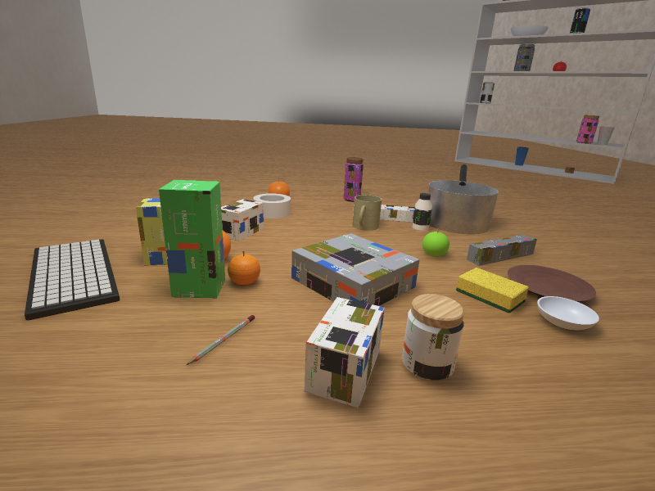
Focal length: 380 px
Which object has the greater depth, the plate at pixel (552, 282) or the pot at pixel (462, 206)?
The pot is farther.
Which object has the greater depth, the surface at (17, 464) or the surface at (208, 250)?
The surface at (208, 250) is farther.
Which object has the greater depth, the surface at (253, 271) or the surface at (232, 333)?
The surface at (253, 271) is farther.
Which object has the greater depth, the surface at (246, 142) or the bowl at pixel (566, 313)?
The surface at (246, 142) is farther.
Which object has the greater depth, the surface at (101, 258) or the surface at (33, 304)?
The surface at (101, 258) is farther.
Determine the distance from the pot at pixel (462, 206) to the keyboard at pixel (70, 279).
~93.7 cm
Where along the depth axis is the keyboard at pixel (70, 279), counting from the camera?
About 68.2 cm from the camera.
How far is the bowl at pixel (566, 313) located from the plate at pixel (552, 282)?
Approximately 13.5 cm.
